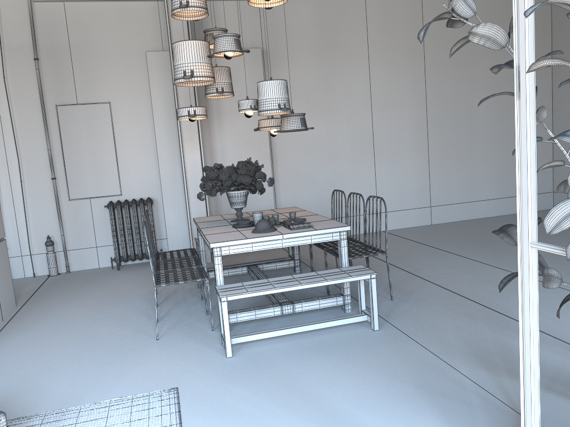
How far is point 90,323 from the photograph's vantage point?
15.5 ft

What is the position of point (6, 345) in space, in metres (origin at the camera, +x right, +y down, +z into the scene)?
(-2.43, 1.16, 4.31)

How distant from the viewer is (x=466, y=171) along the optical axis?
28.1 ft

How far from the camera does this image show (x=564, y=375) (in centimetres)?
302

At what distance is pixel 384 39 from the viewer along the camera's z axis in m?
7.93

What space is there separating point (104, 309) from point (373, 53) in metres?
5.60

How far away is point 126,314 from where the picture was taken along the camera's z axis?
4916mm

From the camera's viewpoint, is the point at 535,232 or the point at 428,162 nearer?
the point at 535,232

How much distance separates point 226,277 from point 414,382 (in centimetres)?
337

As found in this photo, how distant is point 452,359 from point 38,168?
5973mm

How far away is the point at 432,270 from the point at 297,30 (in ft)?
13.9

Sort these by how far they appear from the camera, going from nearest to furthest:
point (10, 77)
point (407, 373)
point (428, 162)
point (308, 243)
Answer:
point (407, 373)
point (308, 243)
point (10, 77)
point (428, 162)

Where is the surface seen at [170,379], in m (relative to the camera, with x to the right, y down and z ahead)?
(-0.79, 1.14, 3.39)

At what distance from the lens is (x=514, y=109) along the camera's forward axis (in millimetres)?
8679

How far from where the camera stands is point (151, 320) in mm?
4667

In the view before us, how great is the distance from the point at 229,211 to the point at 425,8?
4.61 m

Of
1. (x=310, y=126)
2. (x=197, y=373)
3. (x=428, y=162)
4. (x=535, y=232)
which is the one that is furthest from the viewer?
(x=428, y=162)

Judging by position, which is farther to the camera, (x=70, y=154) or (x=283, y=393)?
(x=70, y=154)

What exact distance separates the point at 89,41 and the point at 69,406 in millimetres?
5345

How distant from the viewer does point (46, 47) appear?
6719mm

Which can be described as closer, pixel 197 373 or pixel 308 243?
pixel 197 373

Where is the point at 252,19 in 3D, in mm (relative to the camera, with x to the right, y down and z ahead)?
(-478, -2899, 7377)

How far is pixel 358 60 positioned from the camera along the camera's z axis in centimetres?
786
